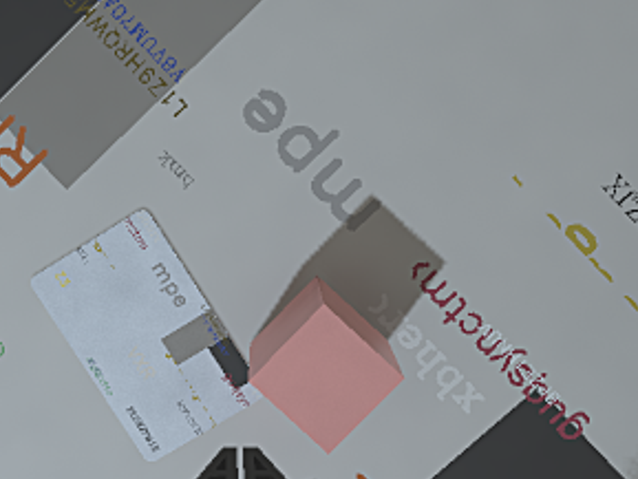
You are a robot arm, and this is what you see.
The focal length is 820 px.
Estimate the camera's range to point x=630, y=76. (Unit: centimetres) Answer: 30 centimetres from the camera.
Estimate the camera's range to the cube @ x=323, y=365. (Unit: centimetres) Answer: 28 centimetres from the camera.
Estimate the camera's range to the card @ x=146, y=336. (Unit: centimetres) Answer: 31 centimetres from the camera.
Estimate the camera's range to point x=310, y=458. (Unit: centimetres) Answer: 33 centimetres from the camera.
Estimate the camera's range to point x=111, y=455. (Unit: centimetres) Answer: 32 centimetres from the camera.
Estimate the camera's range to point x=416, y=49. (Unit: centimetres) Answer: 30 centimetres from the camera.
